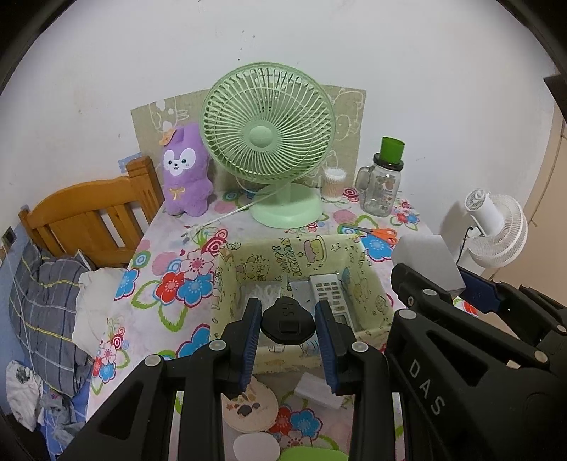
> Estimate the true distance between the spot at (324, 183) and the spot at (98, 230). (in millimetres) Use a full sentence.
Between the spot at (324, 183) and the spot at (98, 230), the distance is 811 millimeters.
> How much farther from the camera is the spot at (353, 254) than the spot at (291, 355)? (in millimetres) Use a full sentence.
From the viewpoint, the spot at (353, 254) is farther than the spot at (291, 355) by approximately 117 millimeters.
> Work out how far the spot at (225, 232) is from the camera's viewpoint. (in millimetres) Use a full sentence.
The camera sees the spot at (225, 232) at a depth of 457 millimeters.
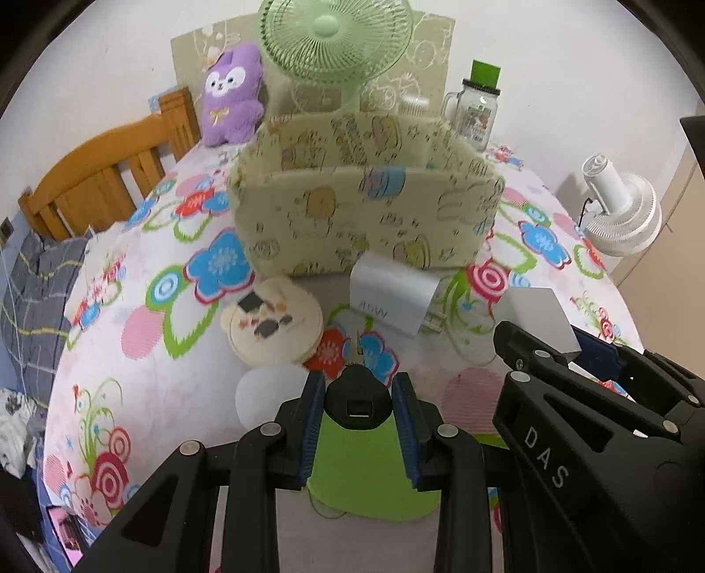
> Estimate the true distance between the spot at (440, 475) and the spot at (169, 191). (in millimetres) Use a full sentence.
Between the spot at (440, 475) and the spot at (169, 191), the distance is 481 millimeters.
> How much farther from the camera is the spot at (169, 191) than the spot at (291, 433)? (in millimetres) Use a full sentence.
From the viewpoint, the spot at (169, 191) is farther than the spot at (291, 433) by approximately 256 millimeters.
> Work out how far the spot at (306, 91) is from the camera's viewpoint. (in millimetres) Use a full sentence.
The camera sees the spot at (306, 91) at a depth of 432 millimeters.
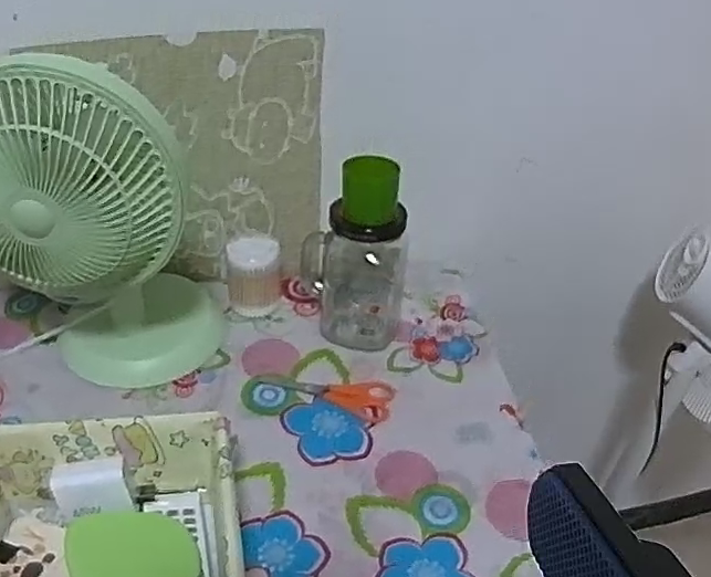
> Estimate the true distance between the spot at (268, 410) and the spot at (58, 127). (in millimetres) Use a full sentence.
Between the spot at (268, 410) and the spot at (58, 127), the distance is 314 millimeters.
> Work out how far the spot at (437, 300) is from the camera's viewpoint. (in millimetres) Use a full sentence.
The camera sees the spot at (437, 300) at a depth of 760 millimeters.
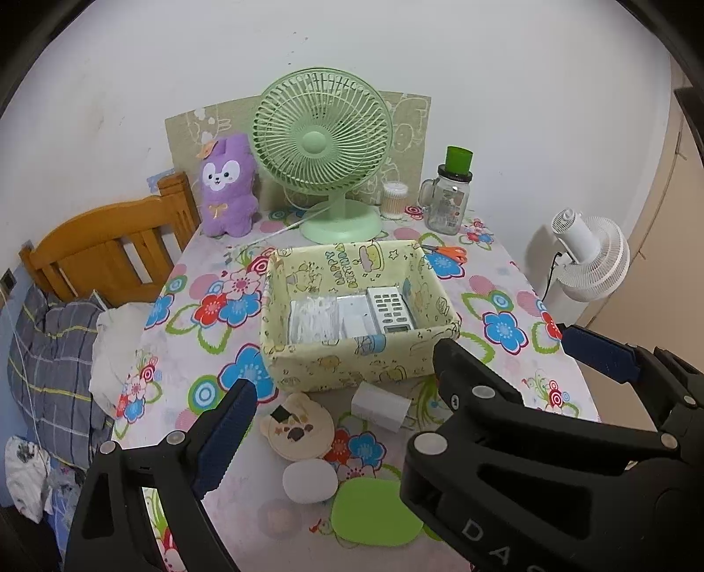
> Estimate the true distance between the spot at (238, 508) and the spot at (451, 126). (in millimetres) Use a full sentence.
Between the spot at (238, 508) and the spot at (451, 126), the distance is 777 millimeters.
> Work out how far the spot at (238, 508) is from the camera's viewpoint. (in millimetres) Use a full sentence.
The camera sees the spot at (238, 508) at a depth of 208 millimeters.
